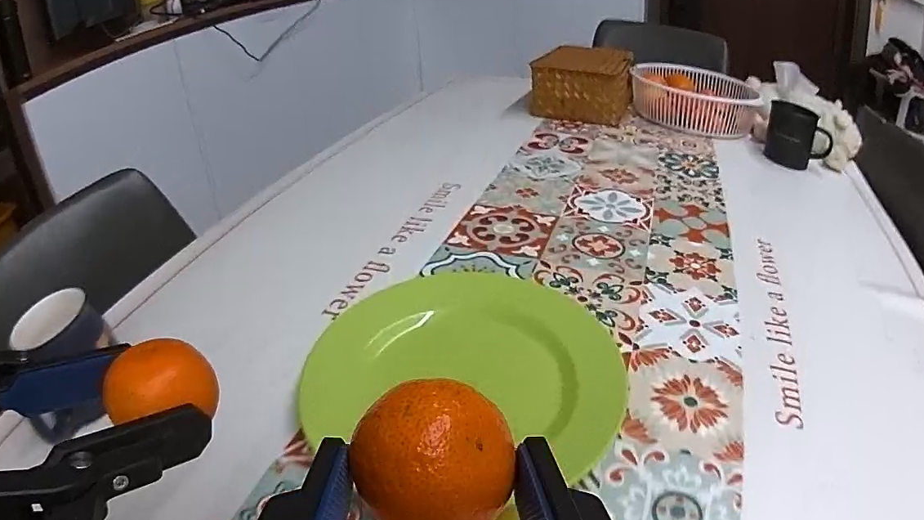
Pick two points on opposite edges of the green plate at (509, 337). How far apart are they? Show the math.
Physical size ~ 22.1 cm
Opposite edges: (313, 348), (625, 390)
Apparent size = sqrt((625 - 313)**2 + (390 - 348)**2) = 315 px
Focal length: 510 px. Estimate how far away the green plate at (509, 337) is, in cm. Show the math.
Depth = focal length * physical size / apparent size = 510 * 22.1 / 315 = 35.8 cm
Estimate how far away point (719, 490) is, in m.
0.261
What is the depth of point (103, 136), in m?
0.829
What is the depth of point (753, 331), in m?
0.366
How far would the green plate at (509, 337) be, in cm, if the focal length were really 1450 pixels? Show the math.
Depth = focal length * physical size / apparent size = 1450 * 22.1 / 315 = 101.7 cm
